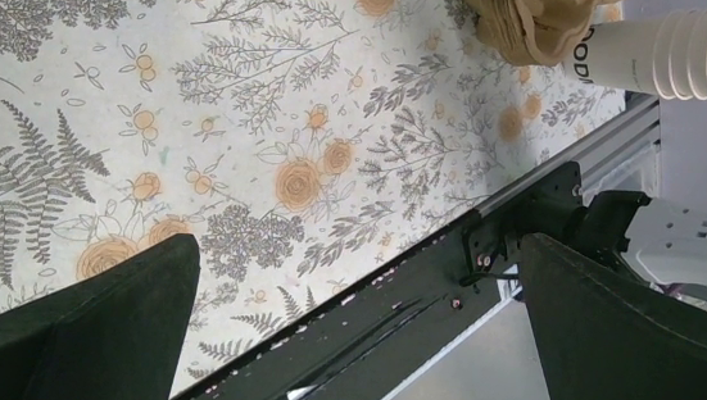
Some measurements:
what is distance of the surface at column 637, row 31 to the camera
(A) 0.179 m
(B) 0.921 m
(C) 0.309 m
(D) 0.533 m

D

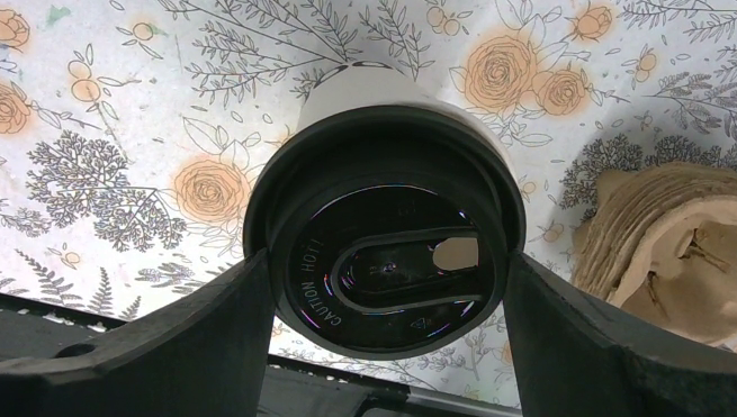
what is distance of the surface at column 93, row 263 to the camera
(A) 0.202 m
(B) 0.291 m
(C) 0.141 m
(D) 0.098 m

B

